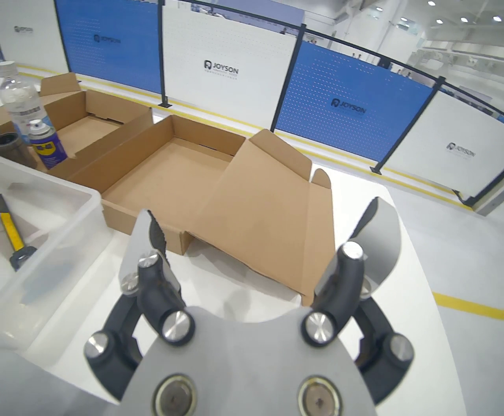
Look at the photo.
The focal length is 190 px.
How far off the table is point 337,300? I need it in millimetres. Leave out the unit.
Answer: 235
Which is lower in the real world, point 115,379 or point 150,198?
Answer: point 150,198
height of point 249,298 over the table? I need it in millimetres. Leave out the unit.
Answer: 0
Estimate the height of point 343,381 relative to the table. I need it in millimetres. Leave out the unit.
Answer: 240
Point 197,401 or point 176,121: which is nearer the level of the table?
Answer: point 176,121
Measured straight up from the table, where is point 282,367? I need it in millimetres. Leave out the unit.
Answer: 236
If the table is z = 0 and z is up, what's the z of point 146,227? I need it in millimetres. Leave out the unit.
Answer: 211
